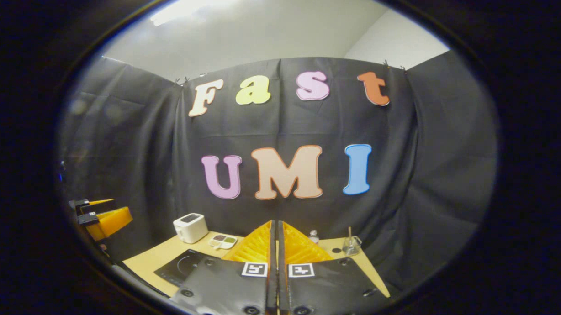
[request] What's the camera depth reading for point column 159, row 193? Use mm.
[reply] 689
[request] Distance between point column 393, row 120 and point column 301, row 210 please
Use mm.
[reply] 865
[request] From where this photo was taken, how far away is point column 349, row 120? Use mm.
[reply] 746
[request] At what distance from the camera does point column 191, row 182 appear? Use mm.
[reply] 792
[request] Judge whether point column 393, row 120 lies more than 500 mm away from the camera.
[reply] yep
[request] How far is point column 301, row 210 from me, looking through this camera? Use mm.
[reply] 750
